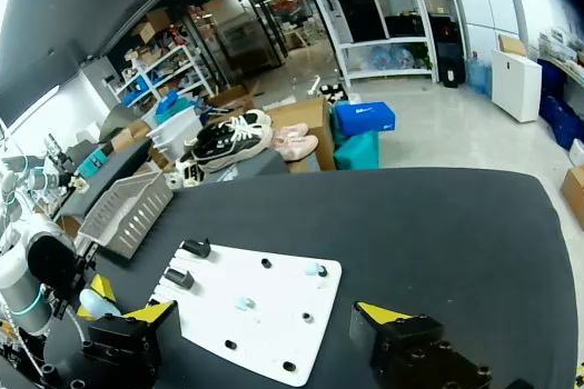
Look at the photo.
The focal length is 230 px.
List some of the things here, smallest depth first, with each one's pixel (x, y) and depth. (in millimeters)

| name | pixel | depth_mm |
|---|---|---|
| white plastic board | [267, 315] | 271 |
| gray plastic basket | [121, 218] | 468 |
| black sneaker | [239, 140] | 774 |
| pink shoe | [292, 149] | 885 |
| pink shoe | [299, 130] | 978 |
| cardboard box | [315, 112] | 1122 |
| blue box | [355, 119] | 1131 |
| blue box | [362, 151] | 1132 |
| white plastic bin | [169, 138] | 1626 |
| cardboard box | [136, 131] | 2031 |

